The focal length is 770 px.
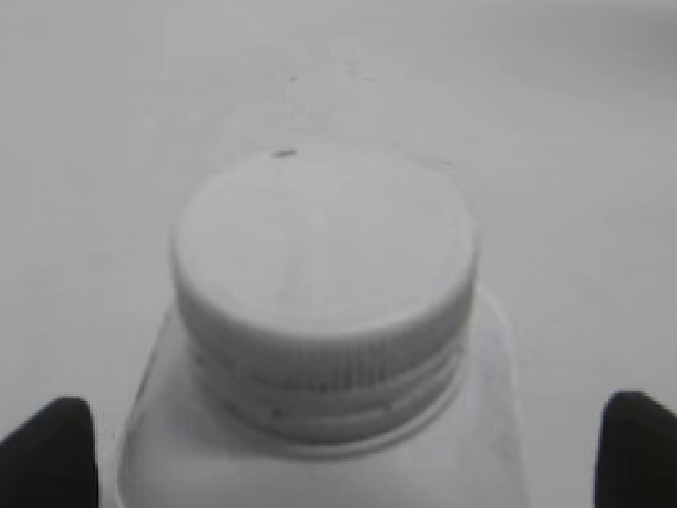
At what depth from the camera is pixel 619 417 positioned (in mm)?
111

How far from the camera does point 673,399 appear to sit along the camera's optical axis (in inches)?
7.94

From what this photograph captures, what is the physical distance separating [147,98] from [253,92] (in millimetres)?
40

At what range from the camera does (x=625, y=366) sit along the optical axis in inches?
8.23

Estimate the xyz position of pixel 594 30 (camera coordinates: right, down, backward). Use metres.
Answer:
(0.118, -0.103, -0.358)

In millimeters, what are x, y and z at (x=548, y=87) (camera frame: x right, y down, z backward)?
(86, -68, -317)

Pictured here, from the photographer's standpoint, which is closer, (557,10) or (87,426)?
(87,426)

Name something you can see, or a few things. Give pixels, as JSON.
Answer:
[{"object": "bottle", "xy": [322, 488]}]

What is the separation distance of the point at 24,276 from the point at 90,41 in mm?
140

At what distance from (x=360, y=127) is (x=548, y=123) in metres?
0.072

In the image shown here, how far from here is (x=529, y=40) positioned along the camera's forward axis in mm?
347

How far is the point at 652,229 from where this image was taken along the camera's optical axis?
0.252 m

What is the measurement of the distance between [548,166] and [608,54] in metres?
0.099

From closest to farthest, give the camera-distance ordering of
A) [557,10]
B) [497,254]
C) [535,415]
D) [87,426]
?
[87,426] → [535,415] → [497,254] → [557,10]

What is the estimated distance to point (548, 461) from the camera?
0.185m

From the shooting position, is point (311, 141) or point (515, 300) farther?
point (311, 141)

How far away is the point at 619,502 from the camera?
0.113 metres

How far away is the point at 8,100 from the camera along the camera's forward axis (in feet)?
0.928
